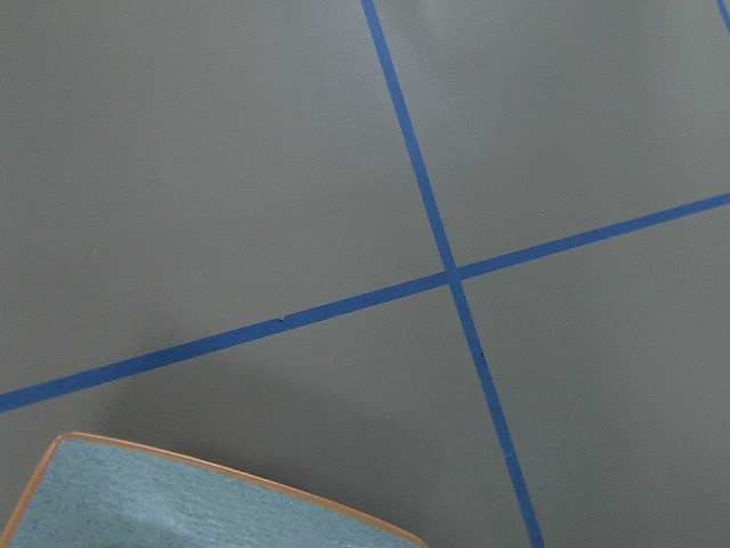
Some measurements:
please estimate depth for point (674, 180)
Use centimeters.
That's 48.8 cm.
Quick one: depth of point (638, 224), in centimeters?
Its depth is about 46.7 cm.
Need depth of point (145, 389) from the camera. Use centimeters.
About 32.9 cm.
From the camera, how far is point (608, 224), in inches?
18.0 in from the camera.
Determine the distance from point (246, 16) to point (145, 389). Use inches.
It comes to 10.8 in.
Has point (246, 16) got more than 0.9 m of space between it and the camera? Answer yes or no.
No.
